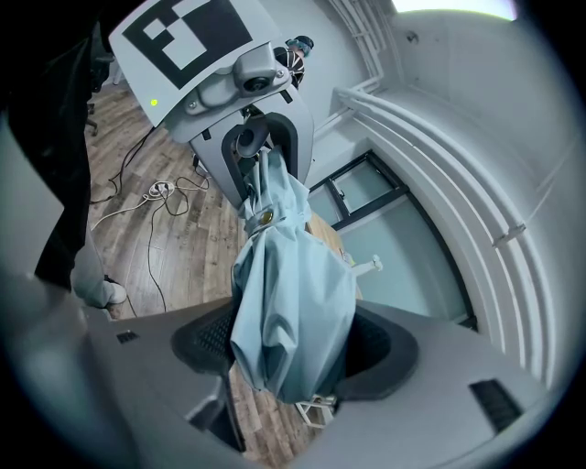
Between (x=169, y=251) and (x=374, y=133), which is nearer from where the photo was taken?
(x=169, y=251)

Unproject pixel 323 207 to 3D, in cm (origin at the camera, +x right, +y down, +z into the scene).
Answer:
(48.4, -37.5, 222.4)

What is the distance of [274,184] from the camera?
5.00 inches

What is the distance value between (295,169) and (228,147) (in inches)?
2.63

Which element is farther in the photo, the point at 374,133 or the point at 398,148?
the point at 374,133

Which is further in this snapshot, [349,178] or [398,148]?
[349,178]

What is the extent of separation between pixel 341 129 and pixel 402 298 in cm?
272.3

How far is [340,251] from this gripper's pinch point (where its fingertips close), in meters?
1.195

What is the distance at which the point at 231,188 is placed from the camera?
0.125 m

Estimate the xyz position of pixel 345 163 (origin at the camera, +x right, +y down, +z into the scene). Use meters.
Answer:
(0.850, -1.106, 2.076)

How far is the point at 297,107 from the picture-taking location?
0.097 m

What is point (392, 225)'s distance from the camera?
4.921 feet

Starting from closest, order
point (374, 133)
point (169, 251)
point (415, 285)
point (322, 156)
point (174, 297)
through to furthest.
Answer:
point (174, 297), point (169, 251), point (415, 285), point (374, 133), point (322, 156)

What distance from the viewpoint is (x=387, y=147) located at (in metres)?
1.452

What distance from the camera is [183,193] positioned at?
39.69 inches

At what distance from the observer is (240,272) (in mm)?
94

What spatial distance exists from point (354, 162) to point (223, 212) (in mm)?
2079

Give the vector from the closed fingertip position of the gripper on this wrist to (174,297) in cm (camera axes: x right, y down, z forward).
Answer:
(-74.3, 36.7, 54.1)

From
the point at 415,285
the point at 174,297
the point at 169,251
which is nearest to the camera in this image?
the point at 174,297

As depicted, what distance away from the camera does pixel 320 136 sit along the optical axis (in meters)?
2.190

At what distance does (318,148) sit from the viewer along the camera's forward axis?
2254 mm

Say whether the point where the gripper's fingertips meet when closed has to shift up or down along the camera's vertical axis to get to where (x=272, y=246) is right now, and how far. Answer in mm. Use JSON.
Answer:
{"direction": "up", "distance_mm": 42}

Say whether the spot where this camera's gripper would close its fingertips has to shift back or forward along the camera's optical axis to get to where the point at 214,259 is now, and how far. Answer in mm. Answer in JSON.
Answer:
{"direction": "forward", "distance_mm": 901}

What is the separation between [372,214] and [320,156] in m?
1.303

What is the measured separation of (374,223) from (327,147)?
1.490 m

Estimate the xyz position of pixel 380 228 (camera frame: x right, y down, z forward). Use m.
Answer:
(1.095, -0.020, 1.586)
